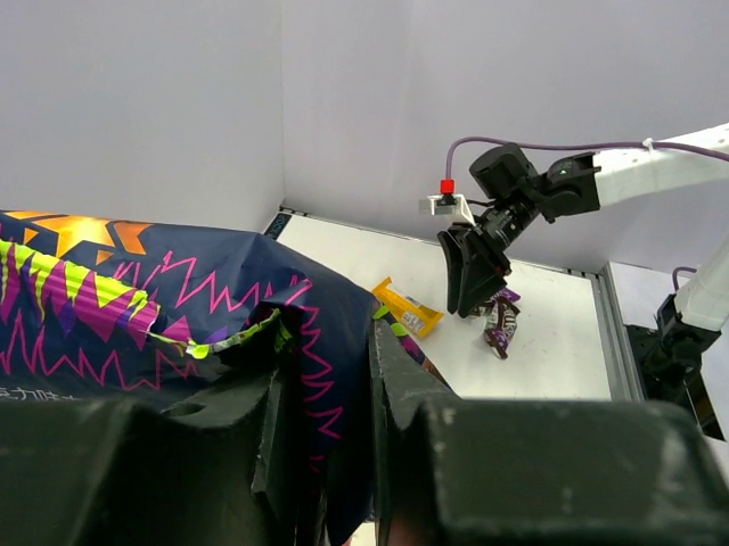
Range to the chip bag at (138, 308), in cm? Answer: ~9.7 centimeters
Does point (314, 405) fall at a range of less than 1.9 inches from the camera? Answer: no
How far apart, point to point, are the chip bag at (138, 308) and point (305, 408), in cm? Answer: ~4.3 centimeters
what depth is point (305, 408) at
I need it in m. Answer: ~0.101 meters
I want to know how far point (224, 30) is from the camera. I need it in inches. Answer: ~25.7 inches
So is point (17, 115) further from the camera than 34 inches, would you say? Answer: no
